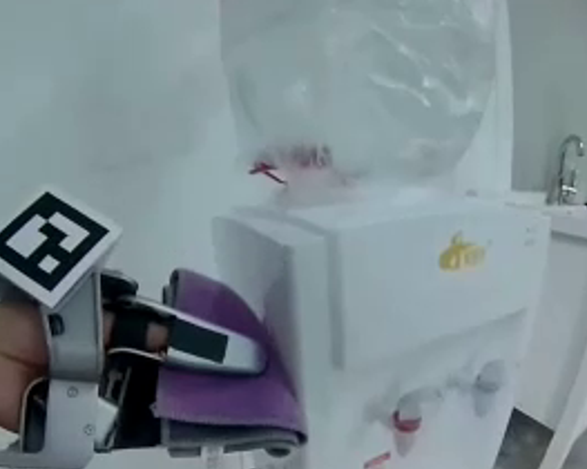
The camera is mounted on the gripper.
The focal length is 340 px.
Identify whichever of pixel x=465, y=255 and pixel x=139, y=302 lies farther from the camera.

pixel x=465, y=255

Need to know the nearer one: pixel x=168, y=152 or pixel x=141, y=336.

pixel x=141, y=336

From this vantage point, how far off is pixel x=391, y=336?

234 millimeters

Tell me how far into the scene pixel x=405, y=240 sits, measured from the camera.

224 millimeters

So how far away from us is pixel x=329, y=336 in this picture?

222 millimeters

